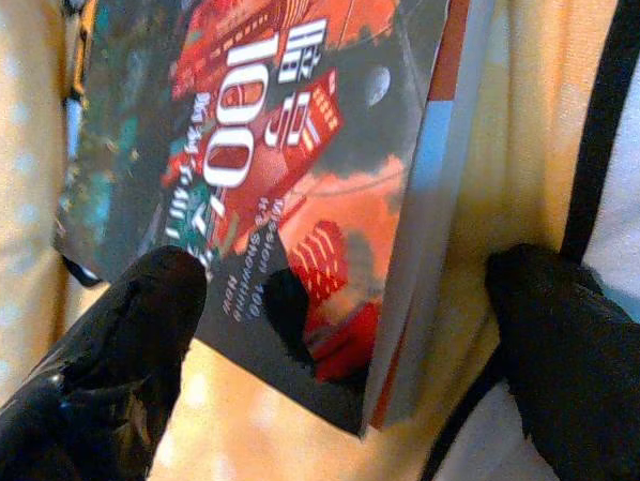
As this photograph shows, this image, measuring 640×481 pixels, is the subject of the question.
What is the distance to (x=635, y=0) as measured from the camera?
78 mm

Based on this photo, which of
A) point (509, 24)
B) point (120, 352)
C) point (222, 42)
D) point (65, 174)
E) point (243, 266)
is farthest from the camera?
point (65, 174)

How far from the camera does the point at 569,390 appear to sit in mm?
70

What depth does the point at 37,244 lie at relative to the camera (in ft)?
0.712

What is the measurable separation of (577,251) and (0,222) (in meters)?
0.247

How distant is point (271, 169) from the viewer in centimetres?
11.3

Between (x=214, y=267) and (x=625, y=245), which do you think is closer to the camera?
(x=625, y=245)

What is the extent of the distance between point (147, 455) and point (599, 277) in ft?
0.279

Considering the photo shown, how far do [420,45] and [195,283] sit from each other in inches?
2.77

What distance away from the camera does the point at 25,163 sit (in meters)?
0.223

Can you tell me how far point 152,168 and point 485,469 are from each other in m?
0.139

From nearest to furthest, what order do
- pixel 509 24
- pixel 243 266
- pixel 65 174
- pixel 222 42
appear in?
1. pixel 509 24
2. pixel 243 266
3. pixel 222 42
4. pixel 65 174

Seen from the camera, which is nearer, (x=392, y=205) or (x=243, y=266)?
(x=392, y=205)

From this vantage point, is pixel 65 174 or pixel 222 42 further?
pixel 65 174

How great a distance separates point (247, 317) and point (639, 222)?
86 mm

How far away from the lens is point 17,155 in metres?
0.223

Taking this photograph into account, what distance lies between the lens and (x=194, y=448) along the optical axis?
0.138 metres

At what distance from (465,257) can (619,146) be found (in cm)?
3.5

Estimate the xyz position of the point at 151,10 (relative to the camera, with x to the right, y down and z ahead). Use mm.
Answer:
(-70, -96, 179)

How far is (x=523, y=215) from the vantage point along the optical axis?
0.094 meters

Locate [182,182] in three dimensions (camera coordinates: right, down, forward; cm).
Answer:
(-4.5, -1.9, 14.3)

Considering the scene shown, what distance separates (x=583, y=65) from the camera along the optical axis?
8.4 cm

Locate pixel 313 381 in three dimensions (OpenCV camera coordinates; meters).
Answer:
(-0.002, 0.032, 0.098)
